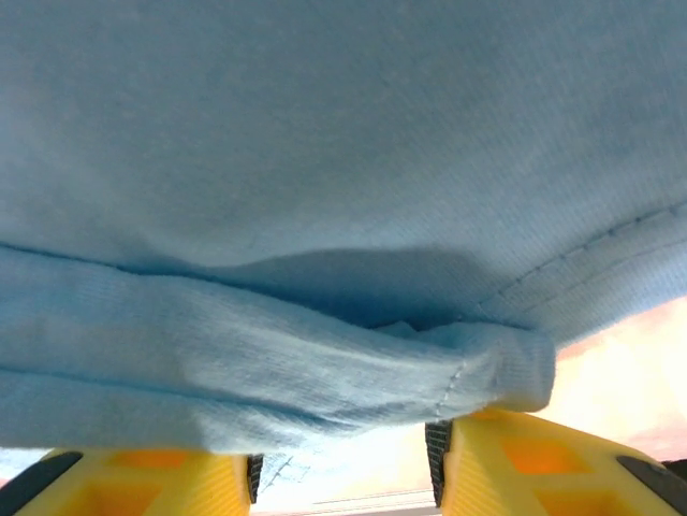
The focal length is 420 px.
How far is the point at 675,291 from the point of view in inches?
2.80

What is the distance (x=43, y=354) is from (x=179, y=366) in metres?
0.02

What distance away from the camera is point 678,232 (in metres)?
0.07

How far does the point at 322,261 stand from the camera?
69mm

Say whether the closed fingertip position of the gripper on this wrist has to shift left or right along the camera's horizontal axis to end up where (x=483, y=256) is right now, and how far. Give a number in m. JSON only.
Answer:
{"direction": "right", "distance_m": 0.022}

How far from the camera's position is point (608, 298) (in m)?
0.07

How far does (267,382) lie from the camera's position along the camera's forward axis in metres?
0.07

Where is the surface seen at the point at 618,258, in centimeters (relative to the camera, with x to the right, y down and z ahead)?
(4.6, 0.0, 7.0)

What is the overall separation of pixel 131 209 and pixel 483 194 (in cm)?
5.2

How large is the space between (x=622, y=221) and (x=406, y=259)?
35 mm

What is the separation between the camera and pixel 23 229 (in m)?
0.06

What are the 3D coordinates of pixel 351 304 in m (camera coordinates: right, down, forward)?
(0.002, 0.008, 0.076)

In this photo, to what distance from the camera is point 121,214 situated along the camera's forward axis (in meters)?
0.06

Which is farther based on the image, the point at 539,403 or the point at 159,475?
the point at 539,403

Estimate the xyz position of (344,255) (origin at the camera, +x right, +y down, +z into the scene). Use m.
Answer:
(0.000, 0.000, 0.069)

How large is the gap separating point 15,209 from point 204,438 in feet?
0.14

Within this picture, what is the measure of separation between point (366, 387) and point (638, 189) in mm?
52

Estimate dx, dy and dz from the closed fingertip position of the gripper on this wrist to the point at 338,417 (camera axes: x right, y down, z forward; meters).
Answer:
(-0.002, -0.006, -0.020)

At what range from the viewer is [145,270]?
0.228ft

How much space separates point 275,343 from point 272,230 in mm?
18

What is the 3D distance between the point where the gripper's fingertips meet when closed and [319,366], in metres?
0.03

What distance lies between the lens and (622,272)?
71 mm
